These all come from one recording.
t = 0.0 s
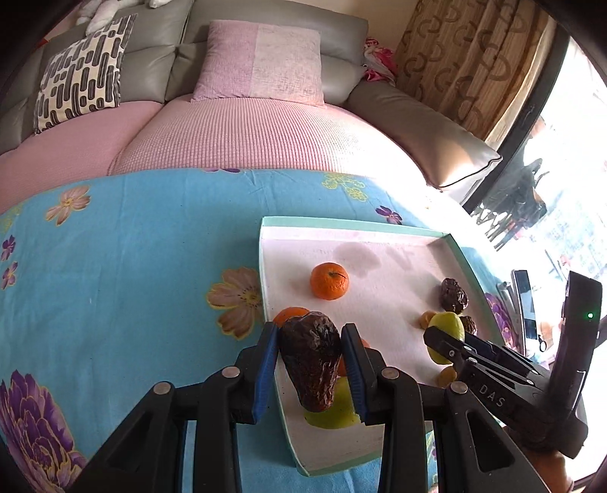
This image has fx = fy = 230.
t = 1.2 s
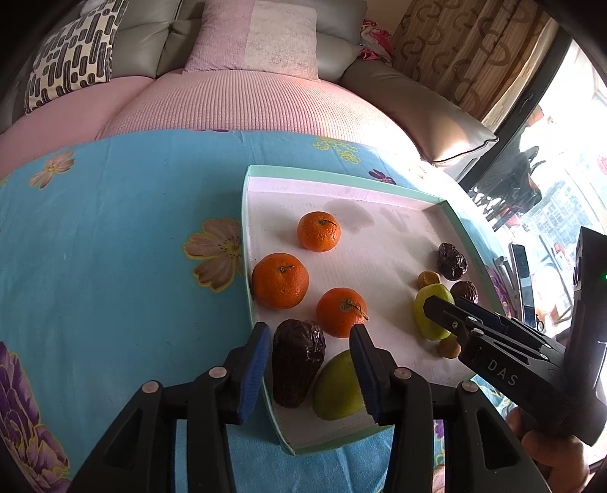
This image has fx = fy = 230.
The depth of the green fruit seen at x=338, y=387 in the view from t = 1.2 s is 12 cm.
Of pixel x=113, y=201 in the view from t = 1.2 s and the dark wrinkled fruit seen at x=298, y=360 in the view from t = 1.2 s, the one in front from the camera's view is the dark wrinkled fruit seen at x=298, y=360 in the view from t = 1.2 s.
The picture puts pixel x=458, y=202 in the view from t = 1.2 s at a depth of 40 cm.
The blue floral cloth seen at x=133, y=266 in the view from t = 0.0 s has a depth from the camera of 19 cm.
